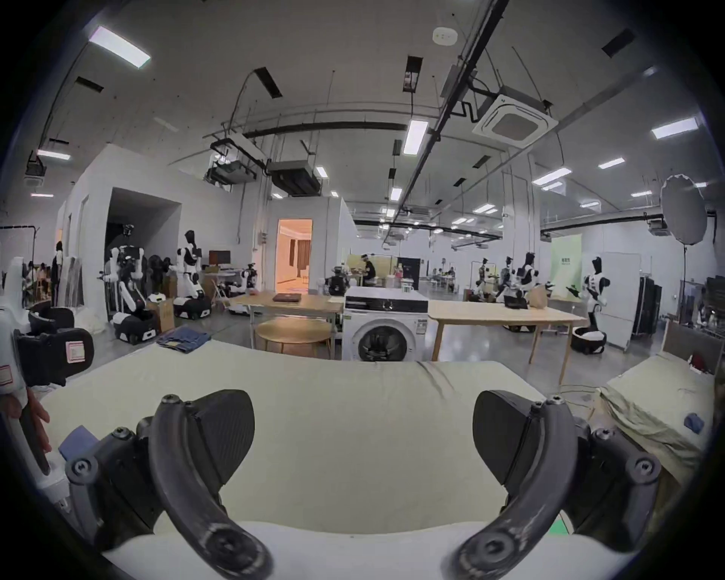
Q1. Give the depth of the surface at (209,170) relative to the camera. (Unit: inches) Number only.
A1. 156.5

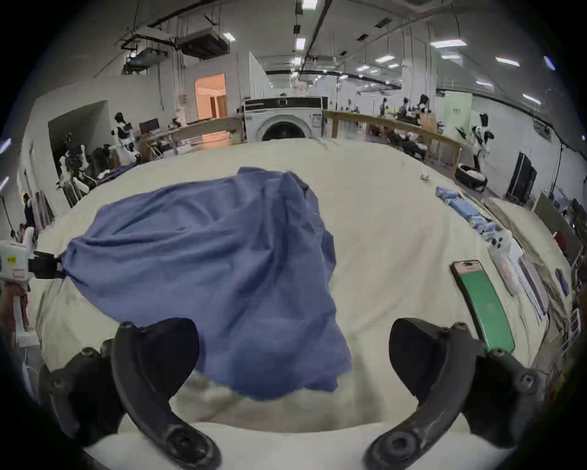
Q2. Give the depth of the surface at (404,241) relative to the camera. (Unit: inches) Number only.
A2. 8.8

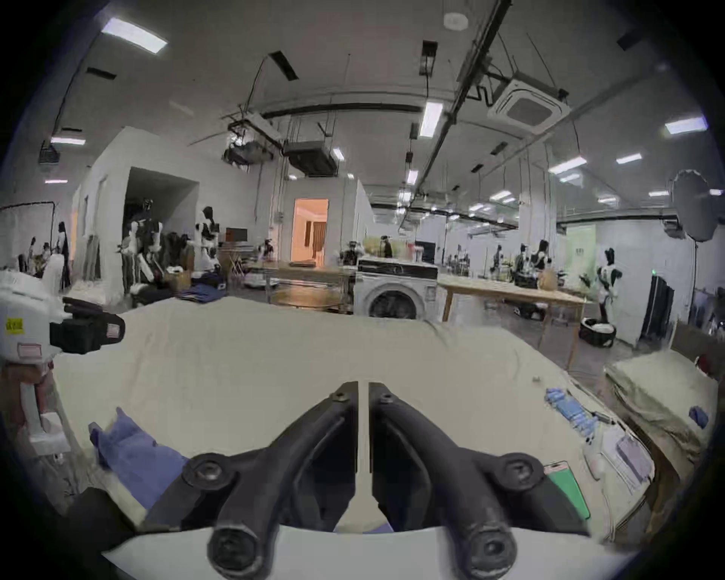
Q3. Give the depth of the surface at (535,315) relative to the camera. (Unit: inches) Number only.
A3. 125.3

